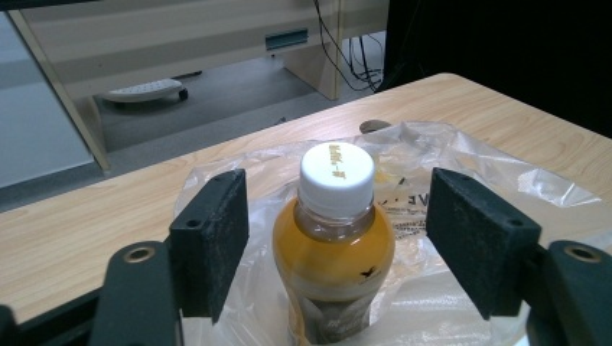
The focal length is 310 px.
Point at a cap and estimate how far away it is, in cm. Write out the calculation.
Location: (337, 169)
Opposite edges: (334, 218), (338, 143)
Size in pixels = √((338 - 334)² + (218 - 143)²) = 75 px
Real size ≈ 3.1 cm
Depth = focal length · real size / size in pixels = 310 · 3.1 / 75 = 12.8 cm
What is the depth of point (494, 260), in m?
0.071
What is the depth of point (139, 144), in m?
1.452
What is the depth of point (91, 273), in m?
0.274
